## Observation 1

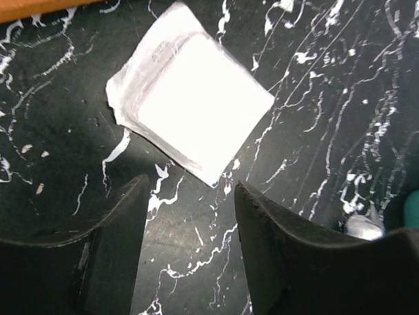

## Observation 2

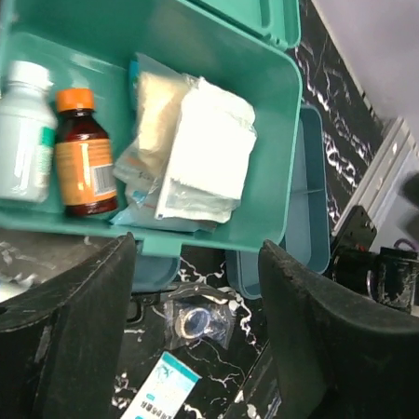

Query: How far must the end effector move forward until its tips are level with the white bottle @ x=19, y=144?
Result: 0.107 m.
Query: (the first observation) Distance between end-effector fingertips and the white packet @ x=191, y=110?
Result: 0.076 m.
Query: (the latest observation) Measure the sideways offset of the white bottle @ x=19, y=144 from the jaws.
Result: Left 0.123 m.
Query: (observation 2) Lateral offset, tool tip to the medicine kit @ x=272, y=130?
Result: Right 0.064 m.
